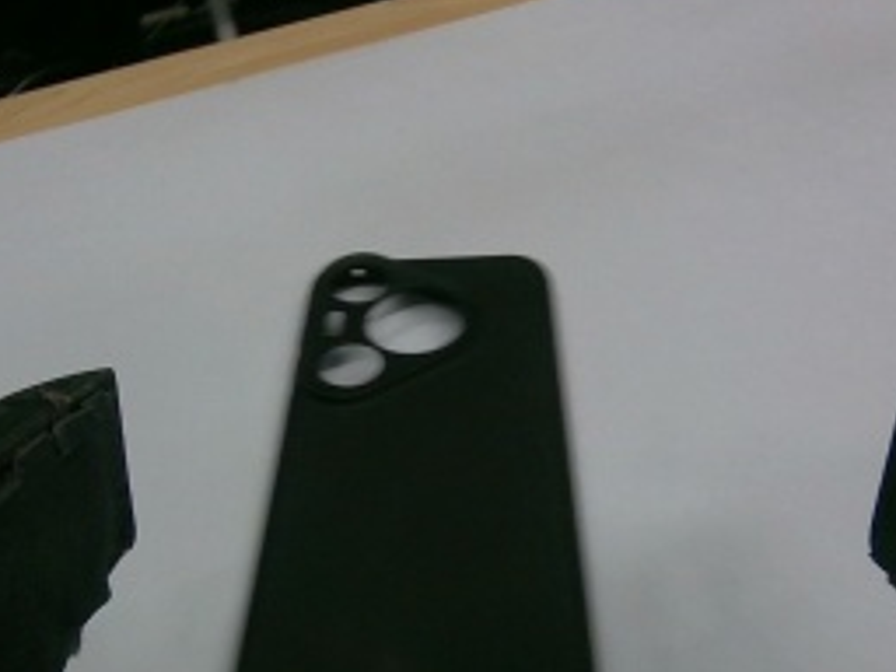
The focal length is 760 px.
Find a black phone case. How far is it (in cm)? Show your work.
Location: (421, 516)
Edge pixels: (267, 523), (575, 523)
Apparent size = 575 - 267 = 308 px
True size ≈ 7.4 cm
Distance = focal length · true size / apparent size = 760 · 7.4 / 308 = 18.3 cm
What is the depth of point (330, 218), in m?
0.287
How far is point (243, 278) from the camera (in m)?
0.267
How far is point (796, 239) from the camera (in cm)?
26.0
